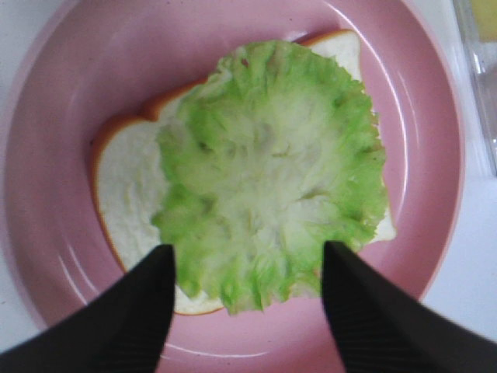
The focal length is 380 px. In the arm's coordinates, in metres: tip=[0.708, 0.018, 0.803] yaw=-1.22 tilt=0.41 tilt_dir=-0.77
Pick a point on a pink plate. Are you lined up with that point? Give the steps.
Pink plate: at (114, 54)
Where the gripper would land: (210, 229)
Offset right in the picture: about -0.032 m
Offset up in the picture: about 0.069 m
Picture right, in the arm's axes = (cos(yaw), sin(yaw)) = (cos(-1.22), sin(-1.22)) = (0.344, -0.939)
Picture up, in the arm's axes = (-sin(yaw), cos(yaw)) = (0.939, 0.344)
Move = offset right * picture right + offset up * picture up = -0.032 * (0.344, -0.939) + 0.069 * (0.939, 0.344) = (0.054, 0.054) m
Goal = tip + move = (0.708, 0.018) + (0.054, 0.054) = (0.762, 0.072) m
Distance to move = sqrt(0.054^2 + 0.054^2) = 0.076 m
Lined up (within 0.02 m)? 0.076 >= 0.02, so no
